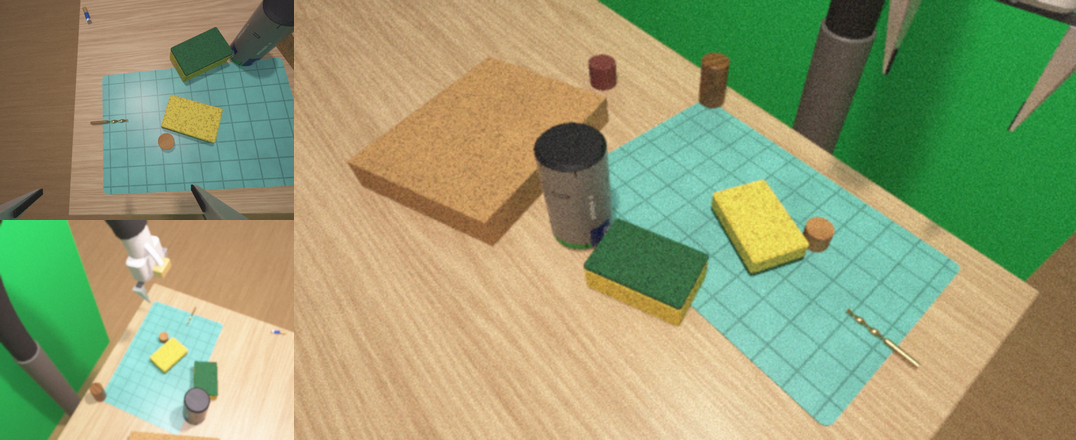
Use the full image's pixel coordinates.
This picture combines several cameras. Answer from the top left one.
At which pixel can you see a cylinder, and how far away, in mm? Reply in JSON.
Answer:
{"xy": [166, 141], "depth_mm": 281}

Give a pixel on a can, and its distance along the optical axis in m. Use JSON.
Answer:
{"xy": [263, 31], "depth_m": 0.230}

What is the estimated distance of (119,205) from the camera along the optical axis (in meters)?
0.291

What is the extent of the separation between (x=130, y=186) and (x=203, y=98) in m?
0.229

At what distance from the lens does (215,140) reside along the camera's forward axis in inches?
10.69

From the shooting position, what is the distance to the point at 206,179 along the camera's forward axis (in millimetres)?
285

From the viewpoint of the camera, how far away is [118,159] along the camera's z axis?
12.04 inches

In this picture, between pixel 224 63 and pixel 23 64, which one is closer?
pixel 224 63

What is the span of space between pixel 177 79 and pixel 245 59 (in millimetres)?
134

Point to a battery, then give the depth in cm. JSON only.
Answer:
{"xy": [86, 15], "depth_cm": 37.3}

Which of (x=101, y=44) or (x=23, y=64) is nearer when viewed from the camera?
(x=101, y=44)

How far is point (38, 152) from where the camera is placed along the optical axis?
1.058 metres

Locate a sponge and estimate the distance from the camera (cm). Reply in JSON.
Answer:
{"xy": [192, 118], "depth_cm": 28.2}

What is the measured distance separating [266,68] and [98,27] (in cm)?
39.2

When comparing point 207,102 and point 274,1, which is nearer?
point 274,1

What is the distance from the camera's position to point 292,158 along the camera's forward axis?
28.0 cm

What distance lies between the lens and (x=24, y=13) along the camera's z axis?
4.318 feet

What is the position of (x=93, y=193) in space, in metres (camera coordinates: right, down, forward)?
(-0.105, 0.164, 0.299)

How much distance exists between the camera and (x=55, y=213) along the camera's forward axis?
3.178 feet

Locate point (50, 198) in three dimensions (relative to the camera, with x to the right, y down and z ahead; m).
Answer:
(-0.633, 0.579, 0.989)

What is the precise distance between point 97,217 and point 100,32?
1.047m
